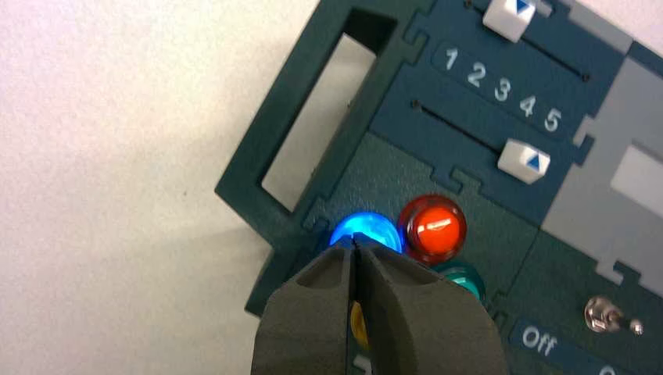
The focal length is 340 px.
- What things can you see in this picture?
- A dark panel with sliders, coloured round buttons, a metal toggle switch and a handle-like frame, on a pale surface, with dark gripper fingers in front.
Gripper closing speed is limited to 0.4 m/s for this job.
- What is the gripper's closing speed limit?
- 0.4 m/s
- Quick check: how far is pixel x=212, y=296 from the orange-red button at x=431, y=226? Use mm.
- 162 millimeters
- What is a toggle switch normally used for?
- It is normally used to turn something on or off.
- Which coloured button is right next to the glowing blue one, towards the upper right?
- The red button
